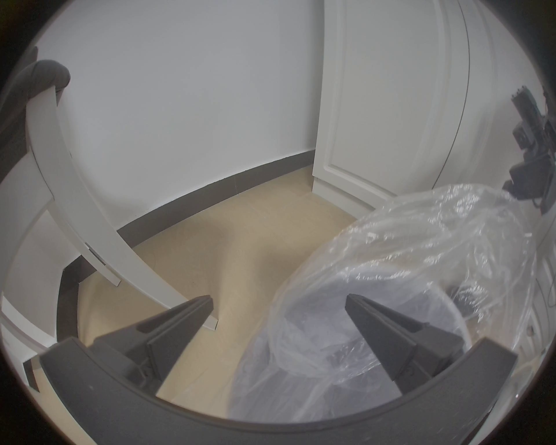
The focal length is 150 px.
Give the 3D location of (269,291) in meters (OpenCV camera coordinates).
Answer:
(-0.019, 0.168, 0.342)

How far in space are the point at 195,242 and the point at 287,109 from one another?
2.159 ft

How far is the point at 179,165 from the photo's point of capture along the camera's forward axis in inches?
16.78

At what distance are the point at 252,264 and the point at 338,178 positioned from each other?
40.3cm

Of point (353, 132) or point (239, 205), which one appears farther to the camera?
point (239, 205)

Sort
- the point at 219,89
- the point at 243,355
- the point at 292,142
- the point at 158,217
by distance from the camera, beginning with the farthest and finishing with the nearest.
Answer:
1. the point at 292,142
2. the point at 158,217
3. the point at 219,89
4. the point at 243,355

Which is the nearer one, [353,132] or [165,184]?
[353,132]

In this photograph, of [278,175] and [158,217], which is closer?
[158,217]

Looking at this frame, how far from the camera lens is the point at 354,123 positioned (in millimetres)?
357

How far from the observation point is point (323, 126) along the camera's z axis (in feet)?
1.44

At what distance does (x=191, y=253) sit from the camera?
0.42 m

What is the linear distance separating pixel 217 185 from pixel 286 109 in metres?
0.45

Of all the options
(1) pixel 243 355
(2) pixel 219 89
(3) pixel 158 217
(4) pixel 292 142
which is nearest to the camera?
(1) pixel 243 355

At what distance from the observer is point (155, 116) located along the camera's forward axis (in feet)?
0.96

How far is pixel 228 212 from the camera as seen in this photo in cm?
55.7

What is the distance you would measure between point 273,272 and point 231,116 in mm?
531

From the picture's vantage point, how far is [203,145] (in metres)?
0.44

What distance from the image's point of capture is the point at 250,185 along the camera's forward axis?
0.67 meters

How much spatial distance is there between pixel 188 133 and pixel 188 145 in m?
0.04

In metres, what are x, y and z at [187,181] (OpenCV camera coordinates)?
(-0.321, -0.145, 0.476)

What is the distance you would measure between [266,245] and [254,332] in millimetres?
239

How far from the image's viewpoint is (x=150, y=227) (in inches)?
17.42

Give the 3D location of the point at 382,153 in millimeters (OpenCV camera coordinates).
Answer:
(292, -191, 341)
